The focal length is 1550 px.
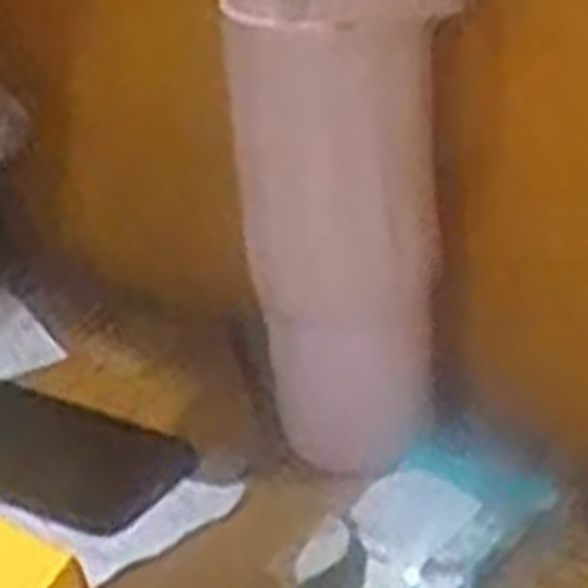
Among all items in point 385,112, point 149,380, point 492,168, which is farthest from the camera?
point 149,380

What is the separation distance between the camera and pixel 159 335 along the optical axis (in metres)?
0.857

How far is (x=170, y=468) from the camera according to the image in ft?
2.464

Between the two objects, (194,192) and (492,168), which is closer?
(492,168)

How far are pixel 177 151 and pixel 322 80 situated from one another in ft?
0.858

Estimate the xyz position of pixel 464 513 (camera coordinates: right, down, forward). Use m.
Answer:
(0.074, 0.096, 0.673)

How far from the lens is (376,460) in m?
0.704

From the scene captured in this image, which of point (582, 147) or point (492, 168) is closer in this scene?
point (582, 147)

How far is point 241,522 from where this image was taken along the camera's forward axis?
2.286 ft

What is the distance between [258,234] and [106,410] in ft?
0.518

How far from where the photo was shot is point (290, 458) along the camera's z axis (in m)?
0.732

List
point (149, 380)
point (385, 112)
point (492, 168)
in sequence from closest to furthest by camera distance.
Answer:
point (385, 112), point (492, 168), point (149, 380)

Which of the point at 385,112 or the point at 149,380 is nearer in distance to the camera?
the point at 385,112

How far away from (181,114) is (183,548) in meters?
0.283

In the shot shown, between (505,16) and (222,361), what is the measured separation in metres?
0.240

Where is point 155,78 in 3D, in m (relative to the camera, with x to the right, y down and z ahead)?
(-0.077, -0.119, 0.861)

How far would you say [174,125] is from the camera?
874 millimetres

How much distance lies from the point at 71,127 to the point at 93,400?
17.7cm

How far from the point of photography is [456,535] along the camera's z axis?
66.0 centimetres

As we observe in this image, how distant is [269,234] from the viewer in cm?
67.9

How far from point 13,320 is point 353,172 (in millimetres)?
313

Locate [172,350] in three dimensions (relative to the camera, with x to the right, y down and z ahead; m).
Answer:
(-0.066, 0.031, 0.840)

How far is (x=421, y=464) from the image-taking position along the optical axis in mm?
699
